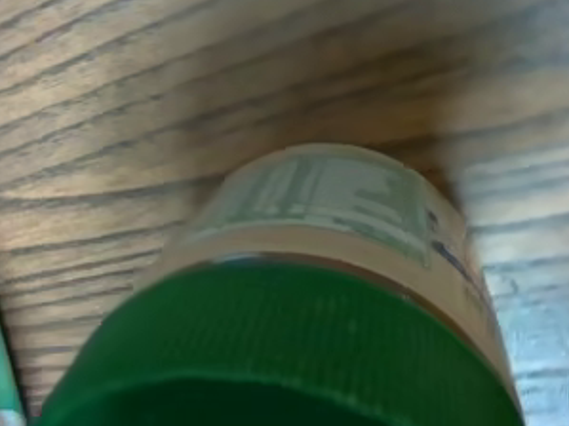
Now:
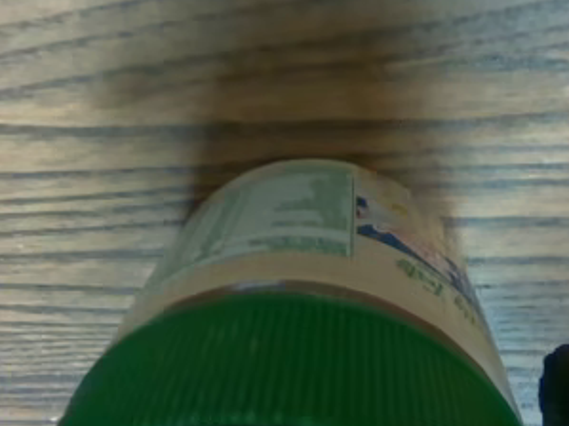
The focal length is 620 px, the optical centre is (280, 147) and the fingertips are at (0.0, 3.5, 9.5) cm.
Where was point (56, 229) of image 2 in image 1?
[124, 287]
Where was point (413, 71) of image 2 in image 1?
[440, 86]
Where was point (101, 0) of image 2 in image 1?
[133, 69]
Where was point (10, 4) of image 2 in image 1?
[52, 87]
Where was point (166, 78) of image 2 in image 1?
[203, 131]
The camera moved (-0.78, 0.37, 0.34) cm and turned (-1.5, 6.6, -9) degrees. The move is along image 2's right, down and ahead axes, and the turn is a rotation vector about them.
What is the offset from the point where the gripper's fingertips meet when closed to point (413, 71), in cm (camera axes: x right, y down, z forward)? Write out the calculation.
Same point in image 1: (440, 86)
Lens distortion: small
With the camera's turn undone = (440, 86) rotated by (1.5, -6.6, 9) degrees = (375, 91)
Shift in x = 375 - 413 = -38 px
Pixels from centre = 375 - 280 = 95 px
Depth = (focal length * move right - pixels from centre * move ahead) / shift = (620 * (-0.78) - 95 * 0.34) / (-38) = (-483.6 - 32.3) / (-38) = -515.9 / (-38) = 13.6 cm
Right of the camera = (x - centre x) * depth / focal length = (413 - 280) * 13.6 / 620 = 2.9 cm
Down from the camera = (y - centre y) * depth / focal length = (71 - 147) * 13.6 / 620 = -1.7 cm
Offset = (right, down, depth) - fingertips = (2.9, -1.7, 13.6) - (0.0, 3.5, 9.5) = (2.9, -5.2, 4.1) cm
If I closed now, would that point be between the fingertips? no
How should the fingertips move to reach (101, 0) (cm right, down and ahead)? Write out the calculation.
Same point in image 1: (133, 69)
Lens distortion: small
With the camera's turn undone = (133, 69) rotated by (1.5, -6.6, 9) degrees = (71, 21)
Shift in x = 71 - 101 = -30 px
Pixels from centre = 71 - 280 = -209 px
Depth = (focal length * move right - pixels from centre * move ahead) / shift = (620 * (-0.78) - (-209) * 0.34) / (-30) = (-483.6 - (-71.06)) / (-30) = -412.54 / (-30) = 13.8 cm
Right of the camera = (x - centre x) * depth / focal length = (101 - 280) * 13.8 / 620 = -4.0 cm
Down from the camera = (y - centre y) * depth / focal length = (0 - 147) * 13.8 / 620 = -3.3 cm
Offset = (right, down, depth) - fingertips = (-4.0, -3.3, 13.8) - (0.0, 3.5, 9.5) = (-4.0, -6.8, 4.3) cm
If I closed now, would that point be between the fingertips? no
